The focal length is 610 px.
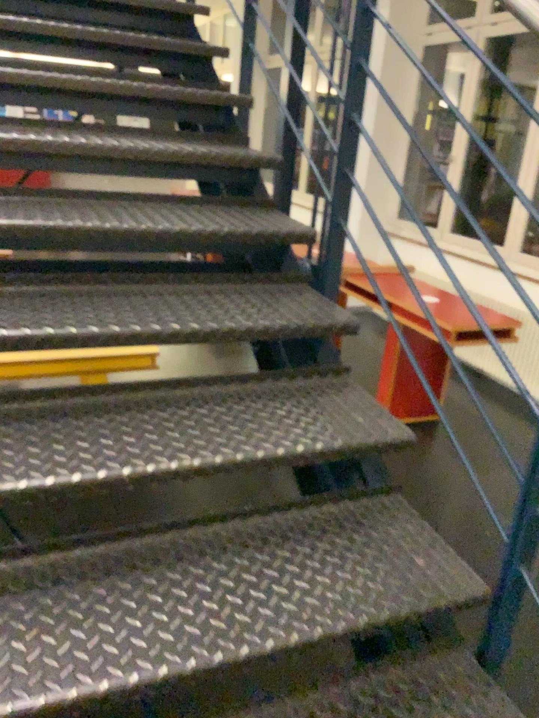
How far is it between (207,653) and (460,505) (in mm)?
2503

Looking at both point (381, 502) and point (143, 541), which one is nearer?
point (143, 541)

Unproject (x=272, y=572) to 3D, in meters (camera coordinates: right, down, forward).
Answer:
(0.01, 0.41, 1.13)

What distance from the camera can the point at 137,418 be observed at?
1.28 m

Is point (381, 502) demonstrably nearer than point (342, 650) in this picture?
No

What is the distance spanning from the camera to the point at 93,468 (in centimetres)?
108

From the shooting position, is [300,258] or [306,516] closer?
[306,516]

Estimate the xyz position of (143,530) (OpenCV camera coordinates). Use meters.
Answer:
(-0.24, 0.35, 1.18)

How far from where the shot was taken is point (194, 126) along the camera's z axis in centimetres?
211

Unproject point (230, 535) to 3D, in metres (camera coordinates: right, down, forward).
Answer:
(-0.08, 0.37, 1.22)

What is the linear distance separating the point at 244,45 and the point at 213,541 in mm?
1836

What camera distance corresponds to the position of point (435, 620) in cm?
140

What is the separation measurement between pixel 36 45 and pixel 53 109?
1.18ft

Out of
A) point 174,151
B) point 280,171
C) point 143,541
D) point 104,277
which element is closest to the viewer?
point 143,541

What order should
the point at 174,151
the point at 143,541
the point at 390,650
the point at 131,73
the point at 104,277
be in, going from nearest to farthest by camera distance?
the point at 143,541 < the point at 390,650 < the point at 104,277 < the point at 174,151 < the point at 131,73

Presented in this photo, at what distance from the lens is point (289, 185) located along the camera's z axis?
1.98m

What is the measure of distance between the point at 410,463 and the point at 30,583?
9.25 feet

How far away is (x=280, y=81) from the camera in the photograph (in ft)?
6.68

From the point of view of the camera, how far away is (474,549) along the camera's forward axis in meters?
2.80

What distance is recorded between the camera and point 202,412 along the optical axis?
1.33 metres

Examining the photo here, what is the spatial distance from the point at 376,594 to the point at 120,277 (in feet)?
3.39

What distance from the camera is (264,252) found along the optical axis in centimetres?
183

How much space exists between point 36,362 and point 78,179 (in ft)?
6.76
